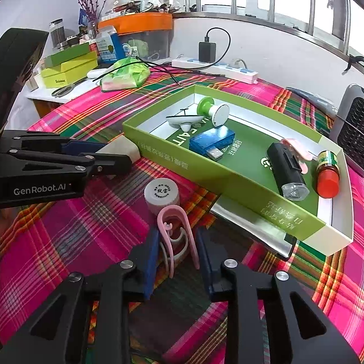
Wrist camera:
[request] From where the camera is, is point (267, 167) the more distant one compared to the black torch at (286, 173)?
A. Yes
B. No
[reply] A.
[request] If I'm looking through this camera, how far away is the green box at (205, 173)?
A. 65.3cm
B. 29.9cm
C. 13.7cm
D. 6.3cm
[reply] C.
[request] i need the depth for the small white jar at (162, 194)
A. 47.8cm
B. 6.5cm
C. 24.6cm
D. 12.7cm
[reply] D.
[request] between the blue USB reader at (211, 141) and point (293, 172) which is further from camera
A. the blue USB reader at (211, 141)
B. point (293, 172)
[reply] A.
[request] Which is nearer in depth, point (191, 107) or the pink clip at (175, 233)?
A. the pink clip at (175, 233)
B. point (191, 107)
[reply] A.
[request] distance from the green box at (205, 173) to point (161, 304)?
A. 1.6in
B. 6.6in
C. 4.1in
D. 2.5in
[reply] C.
